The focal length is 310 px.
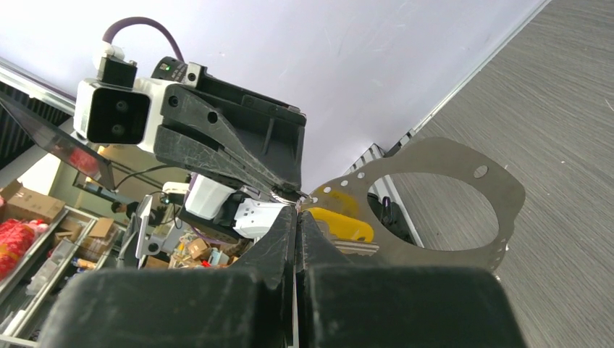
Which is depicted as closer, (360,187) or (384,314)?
(384,314)

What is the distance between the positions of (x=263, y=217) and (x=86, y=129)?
0.35 meters

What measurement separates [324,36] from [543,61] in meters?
0.38

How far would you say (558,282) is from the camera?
13.21 inches

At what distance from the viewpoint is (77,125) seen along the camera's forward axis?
0.22 m

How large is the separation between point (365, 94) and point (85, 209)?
166.77 inches

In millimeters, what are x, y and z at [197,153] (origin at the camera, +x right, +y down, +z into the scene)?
(-71, -17, 210)

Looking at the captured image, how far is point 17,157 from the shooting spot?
384.3 centimetres

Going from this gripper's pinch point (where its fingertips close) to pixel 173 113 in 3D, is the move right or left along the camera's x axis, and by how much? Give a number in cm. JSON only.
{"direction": "left", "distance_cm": 8.5}

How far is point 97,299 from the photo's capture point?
3.3cm

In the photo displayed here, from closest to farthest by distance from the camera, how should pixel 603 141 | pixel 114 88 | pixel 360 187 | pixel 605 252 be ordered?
pixel 360 187
pixel 114 88
pixel 605 252
pixel 603 141

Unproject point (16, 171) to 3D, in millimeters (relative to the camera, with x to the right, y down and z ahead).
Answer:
(-3443, -78, 3714)

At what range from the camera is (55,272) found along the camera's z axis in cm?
304.7

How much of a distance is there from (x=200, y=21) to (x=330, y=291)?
67.5cm

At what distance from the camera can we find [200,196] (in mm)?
497

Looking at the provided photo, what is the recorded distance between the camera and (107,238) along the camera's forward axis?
3525 millimetres

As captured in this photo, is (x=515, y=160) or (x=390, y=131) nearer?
(x=515, y=160)

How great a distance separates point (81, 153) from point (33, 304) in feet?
10.51

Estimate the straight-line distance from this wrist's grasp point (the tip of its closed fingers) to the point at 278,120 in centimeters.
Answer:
9.9

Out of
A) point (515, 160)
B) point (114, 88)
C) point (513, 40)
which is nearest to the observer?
point (114, 88)

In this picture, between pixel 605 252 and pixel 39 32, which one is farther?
pixel 39 32

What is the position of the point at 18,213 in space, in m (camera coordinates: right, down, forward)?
(-2.976, 0.371, 3.235)

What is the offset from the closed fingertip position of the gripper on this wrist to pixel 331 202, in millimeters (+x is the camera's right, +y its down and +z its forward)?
(19, -4, 23)

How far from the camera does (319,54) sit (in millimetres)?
647

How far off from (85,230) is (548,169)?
4182 millimetres

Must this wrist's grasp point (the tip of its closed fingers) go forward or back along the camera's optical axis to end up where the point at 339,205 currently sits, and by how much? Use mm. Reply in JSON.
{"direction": "forward", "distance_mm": 24}

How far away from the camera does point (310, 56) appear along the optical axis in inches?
25.53
